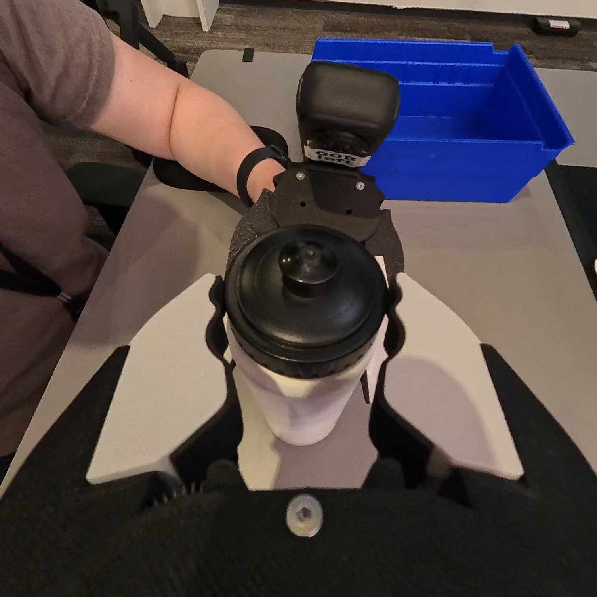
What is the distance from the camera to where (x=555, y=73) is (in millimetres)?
571

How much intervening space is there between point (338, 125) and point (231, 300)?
8.9 cm

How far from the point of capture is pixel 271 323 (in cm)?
11.4

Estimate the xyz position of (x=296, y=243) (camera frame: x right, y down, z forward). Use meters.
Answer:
(-0.001, -0.021, 0.119)

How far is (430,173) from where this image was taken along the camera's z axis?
378 millimetres

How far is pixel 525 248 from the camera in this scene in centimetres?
39.0

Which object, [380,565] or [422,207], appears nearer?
[380,565]

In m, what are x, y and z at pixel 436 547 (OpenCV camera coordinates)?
(0.020, 0.036, 0.047)

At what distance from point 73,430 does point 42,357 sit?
1.125 ft

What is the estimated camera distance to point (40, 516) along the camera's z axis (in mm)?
56

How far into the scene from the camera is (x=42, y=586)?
4.8 centimetres

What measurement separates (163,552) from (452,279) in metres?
0.39

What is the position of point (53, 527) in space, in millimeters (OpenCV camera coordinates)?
(-40, 37, 55)

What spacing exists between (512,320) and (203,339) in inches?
14.42

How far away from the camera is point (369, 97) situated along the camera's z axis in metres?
0.13

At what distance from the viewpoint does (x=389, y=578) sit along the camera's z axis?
0.145ft

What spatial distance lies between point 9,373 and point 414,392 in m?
0.37

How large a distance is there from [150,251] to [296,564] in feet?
1.33

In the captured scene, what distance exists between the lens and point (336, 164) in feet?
0.67

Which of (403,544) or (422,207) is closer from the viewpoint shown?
(403,544)
